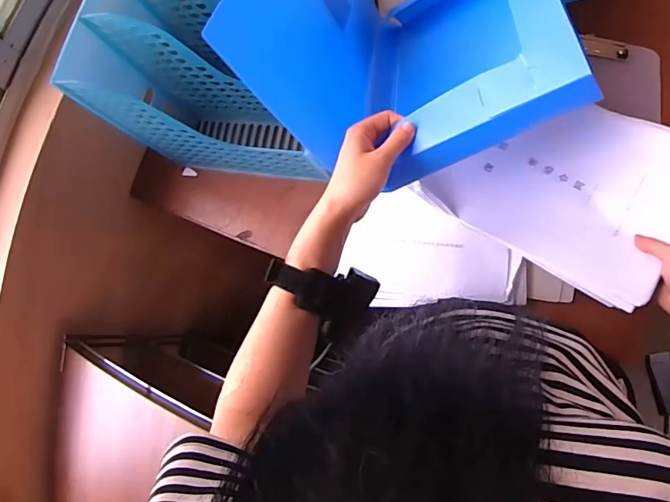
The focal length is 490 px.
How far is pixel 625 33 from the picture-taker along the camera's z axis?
23.32 inches

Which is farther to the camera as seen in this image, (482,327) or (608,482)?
(482,327)

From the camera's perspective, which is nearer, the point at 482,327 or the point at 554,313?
the point at 482,327

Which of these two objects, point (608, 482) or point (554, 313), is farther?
point (554, 313)

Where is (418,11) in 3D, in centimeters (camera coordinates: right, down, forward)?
(10.4, -33.8, 63.4)

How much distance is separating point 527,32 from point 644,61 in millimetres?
326

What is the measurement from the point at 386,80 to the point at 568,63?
28.3cm

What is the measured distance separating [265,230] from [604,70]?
54.0 centimetres

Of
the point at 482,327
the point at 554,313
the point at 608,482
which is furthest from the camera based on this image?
the point at 554,313

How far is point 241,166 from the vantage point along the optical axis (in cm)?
69.8

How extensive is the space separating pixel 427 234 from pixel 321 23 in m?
0.285

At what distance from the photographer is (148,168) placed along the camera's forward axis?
0.789m

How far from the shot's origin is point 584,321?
57.6cm

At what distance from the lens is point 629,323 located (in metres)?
0.565

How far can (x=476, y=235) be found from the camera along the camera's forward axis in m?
0.596

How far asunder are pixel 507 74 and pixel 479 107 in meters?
0.040

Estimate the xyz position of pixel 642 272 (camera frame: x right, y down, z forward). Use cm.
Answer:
(31.5, 2.9, 43.9)

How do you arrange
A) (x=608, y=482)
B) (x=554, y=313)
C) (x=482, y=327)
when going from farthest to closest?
1. (x=554, y=313)
2. (x=482, y=327)
3. (x=608, y=482)

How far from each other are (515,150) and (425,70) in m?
0.163

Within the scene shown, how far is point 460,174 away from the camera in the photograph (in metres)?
0.586

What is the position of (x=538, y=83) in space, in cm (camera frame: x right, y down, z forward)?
(16.9, -14.4, 37.6)

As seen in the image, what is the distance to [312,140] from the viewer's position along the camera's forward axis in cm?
47.9

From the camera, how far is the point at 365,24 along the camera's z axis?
61.7 centimetres
